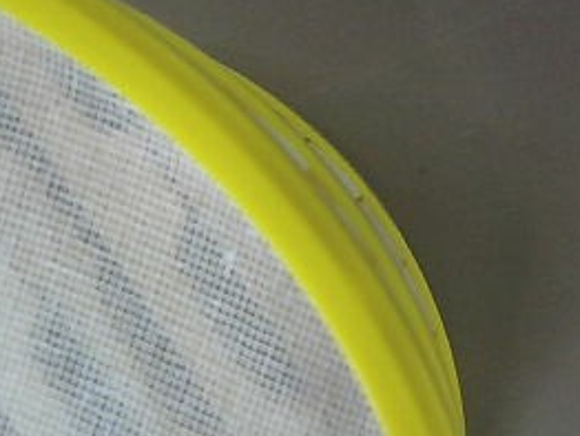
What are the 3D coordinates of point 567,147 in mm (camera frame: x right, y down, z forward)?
(66, -17, 239)

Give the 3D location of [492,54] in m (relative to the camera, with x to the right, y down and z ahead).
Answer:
(0.048, -0.039, 0.239)

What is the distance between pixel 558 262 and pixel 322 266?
0.498 ft

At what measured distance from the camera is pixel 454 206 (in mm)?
245

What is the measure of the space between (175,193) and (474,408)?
0.420 ft

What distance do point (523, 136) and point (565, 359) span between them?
0.056 m

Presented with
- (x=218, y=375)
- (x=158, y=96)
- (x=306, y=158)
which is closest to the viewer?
(x=158, y=96)

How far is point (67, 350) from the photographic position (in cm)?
15.9

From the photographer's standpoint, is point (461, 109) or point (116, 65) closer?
point (116, 65)

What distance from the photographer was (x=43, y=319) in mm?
160

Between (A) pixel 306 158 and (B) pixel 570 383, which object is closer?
(A) pixel 306 158

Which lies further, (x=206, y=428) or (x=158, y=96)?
(x=206, y=428)

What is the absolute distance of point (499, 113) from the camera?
0.789ft

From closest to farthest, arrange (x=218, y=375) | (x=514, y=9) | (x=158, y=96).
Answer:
(x=158, y=96)
(x=218, y=375)
(x=514, y=9)

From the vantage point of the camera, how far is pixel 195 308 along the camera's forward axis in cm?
15.2

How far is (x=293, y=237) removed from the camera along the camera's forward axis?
3.99 inches

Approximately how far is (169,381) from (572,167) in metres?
0.126

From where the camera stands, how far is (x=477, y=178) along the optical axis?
243 millimetres

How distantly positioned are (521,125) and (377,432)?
0.119 meters

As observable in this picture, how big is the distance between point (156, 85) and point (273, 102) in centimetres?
14.4

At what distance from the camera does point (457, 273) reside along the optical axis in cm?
24.7

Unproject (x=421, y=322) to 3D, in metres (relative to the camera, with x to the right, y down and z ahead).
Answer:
(0.018, 0.015, 0.142)

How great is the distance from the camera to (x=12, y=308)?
161 millimetres
